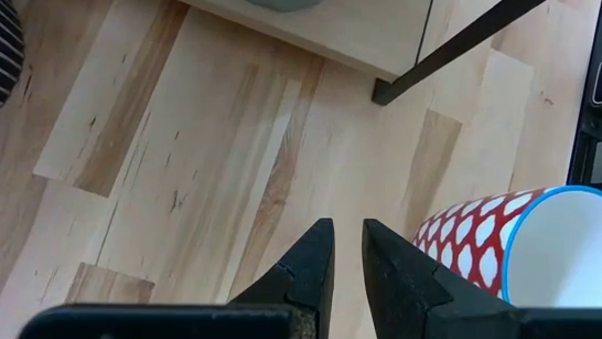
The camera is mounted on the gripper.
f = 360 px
Operator: Does the spot at pixel (140,189) lie beyond 380mm of the camera? (Y/N)
Robot: N.
Operator: Which is more close to camera, the spot at pixel (506,13) or the spot at pixel (79,182)?
Robot: spot at pixel (506,13)
Operator: Tell me if the red-patterned white mug seen at (538,246) is nearer to the camera than 94mm. (Y/N)
Robot: N.
Operator: Say the depth of the spot at pixel (434,67). (Unit: mm) Digits only.
Robot: 176
